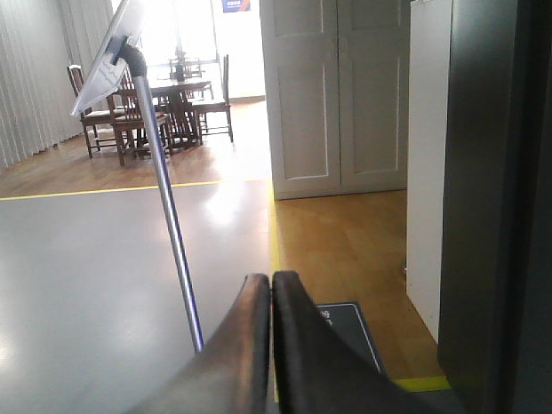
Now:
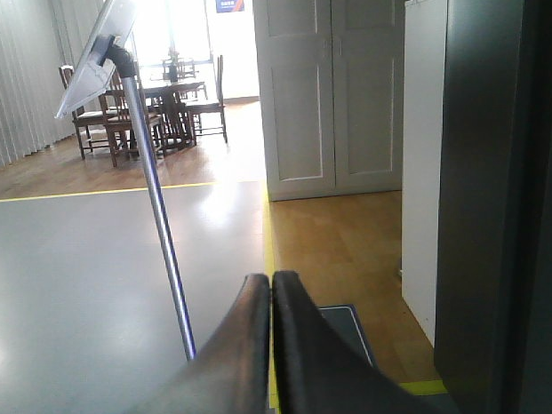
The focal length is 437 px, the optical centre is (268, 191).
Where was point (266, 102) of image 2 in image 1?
[272, 102]
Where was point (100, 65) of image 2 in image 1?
[114, 64]
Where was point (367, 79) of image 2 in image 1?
[373, 78]
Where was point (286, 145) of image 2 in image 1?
[292, 144]
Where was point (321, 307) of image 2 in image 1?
[326, 304]
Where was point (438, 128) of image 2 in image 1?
[443, 126]
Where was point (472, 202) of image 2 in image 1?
[476, 199]
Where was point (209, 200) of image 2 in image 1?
[215, 198]
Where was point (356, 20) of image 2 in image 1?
[361, 20]
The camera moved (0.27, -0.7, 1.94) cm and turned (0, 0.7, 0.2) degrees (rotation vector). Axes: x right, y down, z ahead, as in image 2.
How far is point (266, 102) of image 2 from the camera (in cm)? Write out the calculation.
Same point in image 1: (272, 102)
Lens distortion: small
Without the rotation = (272, 102) rotated by (0, -0.7, -0.2) degrees = (266, 102)
Disparity in x = 266 − 266 = 0 px, too small to triangulate
Depth by eye ≈ 286.4 cm
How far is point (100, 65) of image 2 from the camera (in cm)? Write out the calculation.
Same point in image 1: (114, 64)
Lens distortion: small
Without the rotation = (114, 64) rotated by (0, -0.7, -0.2) degrees = (108, 64)
Disparity in x = 108 − 100 = 8 px, too small to triangulate
Depth by eye ≈ 74.5 cm
